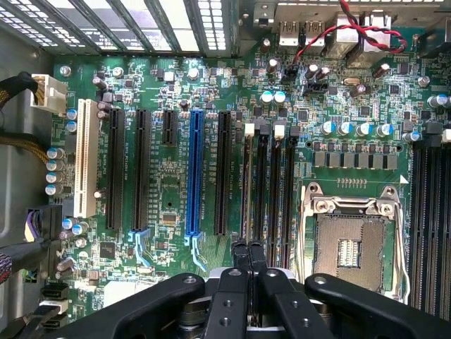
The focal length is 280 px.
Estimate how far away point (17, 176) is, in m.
0.192
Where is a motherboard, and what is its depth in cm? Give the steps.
Pixel: (192, 157)
Edge pixels: (49, 185), (412, 164)
Apparent size = sqrt((412 - 49)^2 + (185 - 164)^2) = 364 px
Real size: about 27.0 cm
Distance from the camera = focal length * real size / apparent size = 280 * 27.0 / 364 = 20.8 cm
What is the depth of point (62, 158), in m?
0.212
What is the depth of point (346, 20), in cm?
17.7
